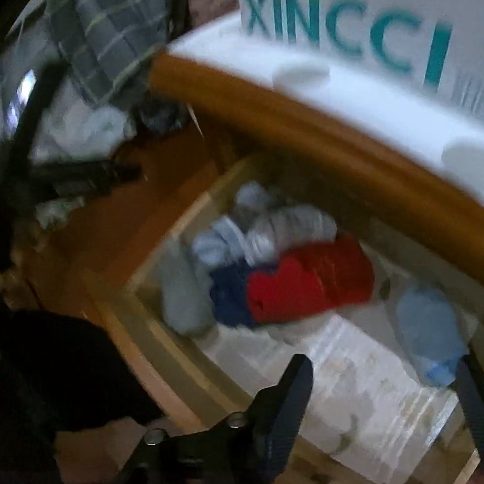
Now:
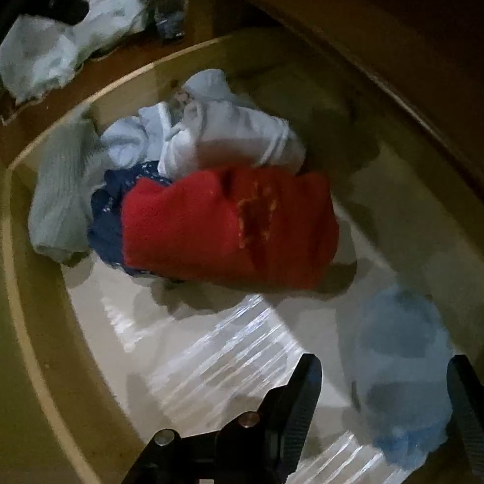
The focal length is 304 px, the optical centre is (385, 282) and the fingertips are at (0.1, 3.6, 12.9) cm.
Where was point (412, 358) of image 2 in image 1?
[434, 322]
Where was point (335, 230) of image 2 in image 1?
[370, 266]
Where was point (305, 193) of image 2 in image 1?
[346, 251]
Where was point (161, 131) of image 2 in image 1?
[235, 236]
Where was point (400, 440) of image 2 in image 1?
[438, 367]
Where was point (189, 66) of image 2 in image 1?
[234, 186]
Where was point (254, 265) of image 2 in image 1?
[330, 301]
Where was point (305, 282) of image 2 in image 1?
[361, 300]
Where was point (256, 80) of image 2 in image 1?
[280, 178]
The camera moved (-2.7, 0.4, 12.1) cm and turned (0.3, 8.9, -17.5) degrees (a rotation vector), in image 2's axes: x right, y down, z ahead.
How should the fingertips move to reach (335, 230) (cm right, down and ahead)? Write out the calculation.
Match in image 1: (370, 266)
Lens distortion: small
Corrected for the turn = (370, 266) rotated by (-0.3, -8.9, 17.5) degrees = (328, 256)
Disparity in y = 256 - 230 = 26 px
Pixels from centre = 256 - 282 = -26 px
Depth = (focal length * move down - pixels from centre * move ahead) / disparity = (304 * 0.4 - (-26) * 12.1) / 26 = (121.6 - (-314.6)) / 26 = 436.2 / 26 = 16.8 cm
Right of the camera = (x - centre x) * depth / focal length = (335 - 385) * 16.8 / 304 = -2.8 cm
Down from the camera = (y - centre y) * depth / focal length = (230 - 282) * 16.8 / 304 = -2.9 cm
From the fingertips = (right, down, depth) - fingertips = (-2.8, -2.9, 16.8) - (0.1, 3.6, 12.9) = (-2.9, -6.5, 3.9) cm
Between the fingers? no
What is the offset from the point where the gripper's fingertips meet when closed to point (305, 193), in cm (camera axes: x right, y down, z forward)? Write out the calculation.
Match in image 1: (346, 251)
Lens distortion: too large to triangulate
Depth: about 15.7 cm
Right of the camera: about -4.4 cm
Down from the camera: about -4.9 cm
From the fingertips = (right, down, depth) - fingertips = (-4.4, -4.9, 15.7) - (0.1, 3.6, 12.9) = (-4.5, -8.5, 2.8) cm
Between the fingers? no
